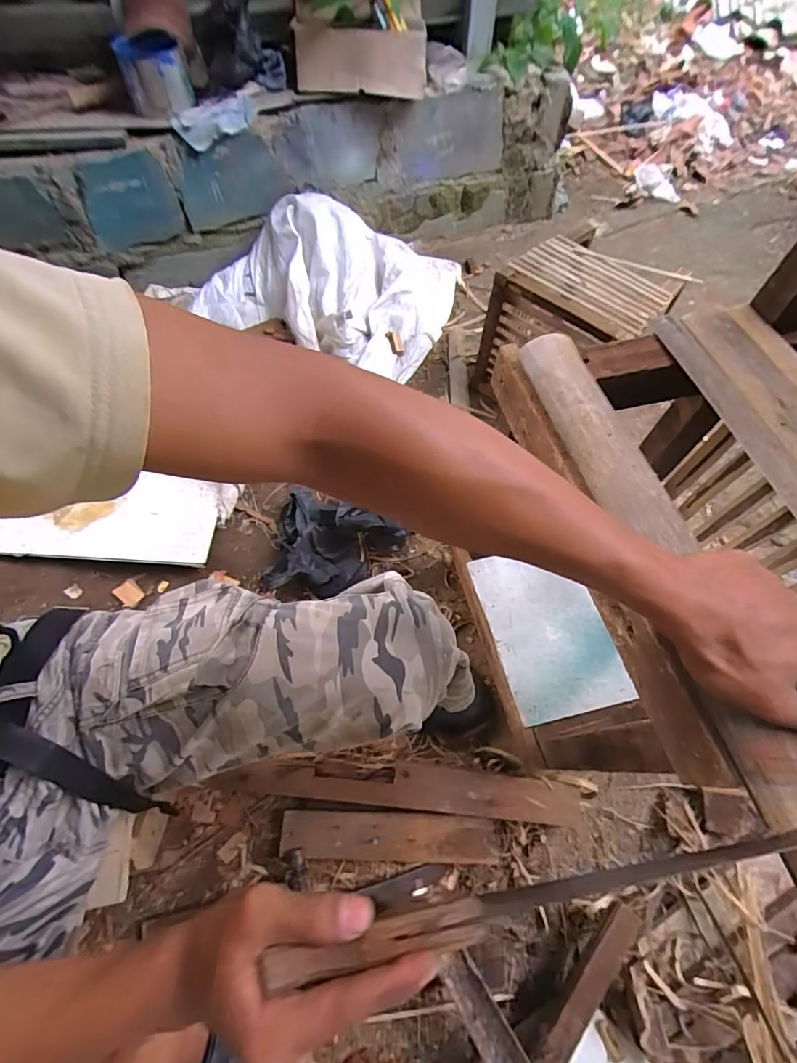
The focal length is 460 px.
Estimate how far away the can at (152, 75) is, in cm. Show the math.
Edge pixels: (141, 33), (171, 117)
Actual size ~ 20.6 cm
Size in pixels = sqrt((171 - 141)**2 + (117 - 33)**2) = 89 px
Distance from the camera = focal length * actual size / size in pixels = 460 * 20.6 / 89 = 106.5 cm
